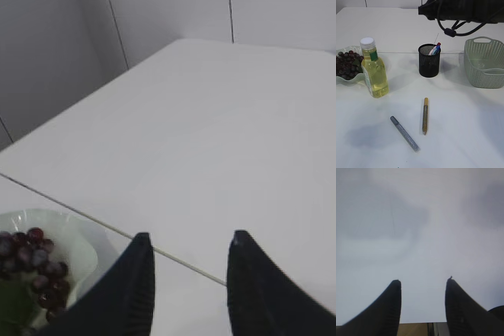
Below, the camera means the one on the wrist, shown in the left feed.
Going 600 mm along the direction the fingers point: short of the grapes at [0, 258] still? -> no
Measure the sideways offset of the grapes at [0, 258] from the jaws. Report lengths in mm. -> 208 to the left
